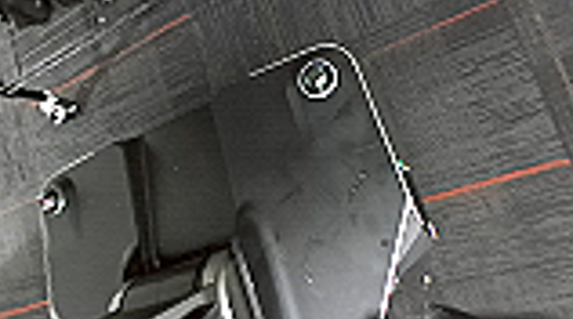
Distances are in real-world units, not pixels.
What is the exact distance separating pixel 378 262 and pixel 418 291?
0.367m

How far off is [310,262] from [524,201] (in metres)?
0.487

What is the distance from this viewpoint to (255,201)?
1.507 feet

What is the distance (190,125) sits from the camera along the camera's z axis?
0.573 metres

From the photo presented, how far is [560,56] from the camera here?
616 millimetres

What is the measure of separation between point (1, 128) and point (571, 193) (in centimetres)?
156.9

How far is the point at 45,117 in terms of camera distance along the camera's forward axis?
97.7 cm

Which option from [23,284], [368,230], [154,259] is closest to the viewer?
[368,230]

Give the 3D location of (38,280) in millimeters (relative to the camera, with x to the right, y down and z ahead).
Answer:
(-814, 398, 992)

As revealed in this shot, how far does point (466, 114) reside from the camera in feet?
2.172

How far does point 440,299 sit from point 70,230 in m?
0.750

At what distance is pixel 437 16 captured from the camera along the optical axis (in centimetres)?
67.4

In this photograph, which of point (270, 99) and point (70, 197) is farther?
point (70, 197)

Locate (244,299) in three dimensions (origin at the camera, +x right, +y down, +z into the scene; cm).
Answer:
(-5.4, 18.1, 40.5)

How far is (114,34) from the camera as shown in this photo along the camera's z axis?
0.910m

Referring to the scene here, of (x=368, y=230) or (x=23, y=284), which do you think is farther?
(x=23, y=284)

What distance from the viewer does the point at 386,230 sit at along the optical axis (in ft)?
1.312

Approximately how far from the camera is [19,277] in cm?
101.7

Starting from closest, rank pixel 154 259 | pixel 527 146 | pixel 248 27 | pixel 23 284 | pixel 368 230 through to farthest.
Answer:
pixel 368 230, pixel 154 259, pixel 527 146, pixel 248 27, pixel 23 284

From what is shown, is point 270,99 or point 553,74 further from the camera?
point 553,74

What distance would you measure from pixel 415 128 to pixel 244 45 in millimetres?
454

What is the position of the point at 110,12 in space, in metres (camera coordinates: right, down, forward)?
(-0.514, -0.429, 0.910)

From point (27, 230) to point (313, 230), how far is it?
3.524 ft
